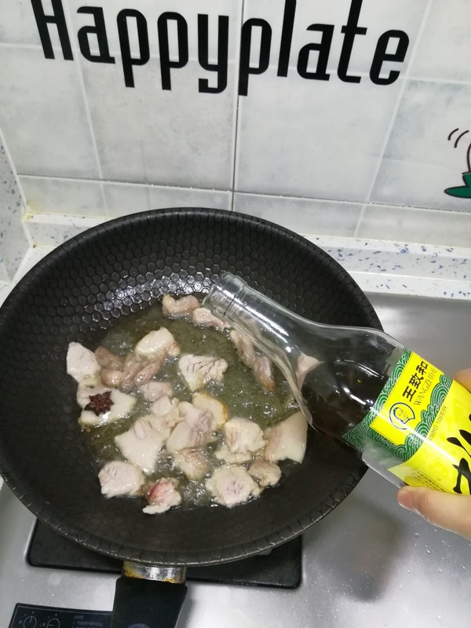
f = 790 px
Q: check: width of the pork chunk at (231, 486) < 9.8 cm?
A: Yes.
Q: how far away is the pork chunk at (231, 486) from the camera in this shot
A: ~0.617 m.
